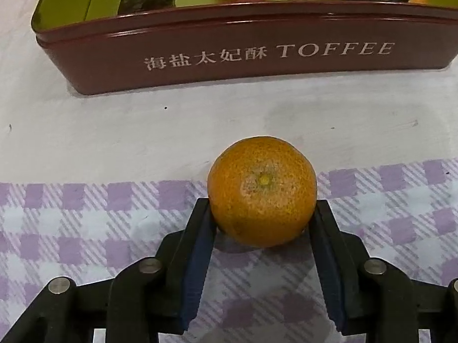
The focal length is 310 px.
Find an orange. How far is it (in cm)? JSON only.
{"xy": [260, 185], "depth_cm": 10.2}
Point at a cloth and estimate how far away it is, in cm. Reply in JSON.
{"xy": [1, 180], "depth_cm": 12.3}
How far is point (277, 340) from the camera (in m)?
0.106
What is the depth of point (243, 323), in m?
0.109
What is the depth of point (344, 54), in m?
0.146
